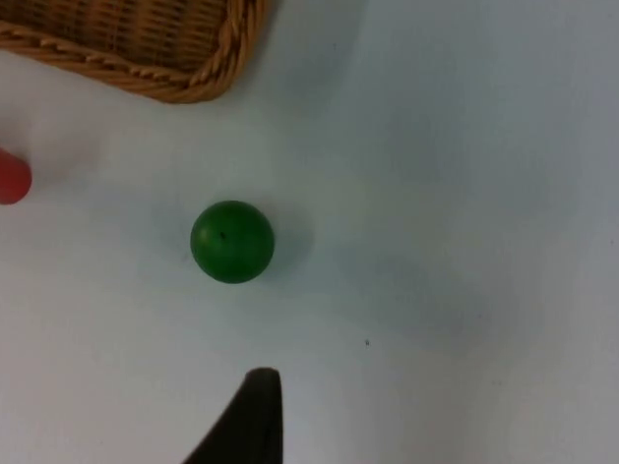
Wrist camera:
<question>Give the depth of the spot at (94, 217) relative to the camera. [inches] Round it.</question>
<answer>Approx. 14 inches</answer>
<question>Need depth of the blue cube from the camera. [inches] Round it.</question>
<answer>This image doesn't seem to have a blue cube in it.</answer>
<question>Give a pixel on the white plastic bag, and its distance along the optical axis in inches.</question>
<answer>No white plastic bag in view, so I can't say.</answer>
